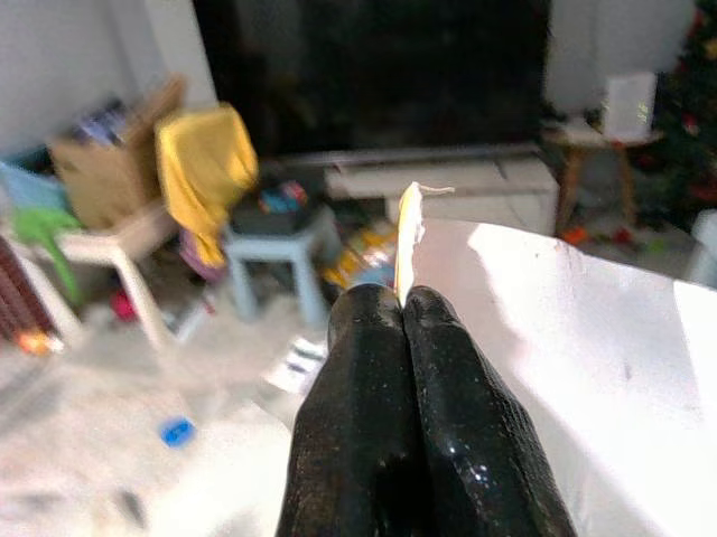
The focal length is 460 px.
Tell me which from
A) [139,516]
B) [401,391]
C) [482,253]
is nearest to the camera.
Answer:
[401,391]

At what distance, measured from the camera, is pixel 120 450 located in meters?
1.078

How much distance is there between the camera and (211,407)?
3.783 ft

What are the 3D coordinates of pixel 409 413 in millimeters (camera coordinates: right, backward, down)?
(6, -61, 20)

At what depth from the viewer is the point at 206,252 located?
4.203 ft

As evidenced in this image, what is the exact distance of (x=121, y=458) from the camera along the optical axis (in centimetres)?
106.0

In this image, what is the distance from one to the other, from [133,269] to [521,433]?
1362mm

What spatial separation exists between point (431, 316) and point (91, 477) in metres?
1.229

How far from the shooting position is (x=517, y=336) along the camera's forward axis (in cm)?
12.5

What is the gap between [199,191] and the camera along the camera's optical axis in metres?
1.222

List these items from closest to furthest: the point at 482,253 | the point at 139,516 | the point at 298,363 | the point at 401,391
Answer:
1. the point at 401,391
2. the point at 482,253
3. the point at 139,516
4. the point at 298,363

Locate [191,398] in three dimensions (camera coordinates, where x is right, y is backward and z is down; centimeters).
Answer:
(-44.5, -118.8, 34.4)

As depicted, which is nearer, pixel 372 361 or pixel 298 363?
pixel 372 361

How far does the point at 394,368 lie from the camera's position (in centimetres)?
6.5

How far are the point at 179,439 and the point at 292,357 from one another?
0.345 metres

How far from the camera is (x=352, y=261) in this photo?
1.420 m

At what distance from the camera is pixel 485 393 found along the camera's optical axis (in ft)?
0.202

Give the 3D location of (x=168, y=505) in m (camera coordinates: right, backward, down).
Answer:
(-0.404, -0.952, 0.500)

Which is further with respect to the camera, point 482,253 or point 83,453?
point 83,453

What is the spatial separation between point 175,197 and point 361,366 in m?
1.245

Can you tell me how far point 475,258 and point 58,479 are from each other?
124.7cm

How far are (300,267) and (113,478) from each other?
67.1cm
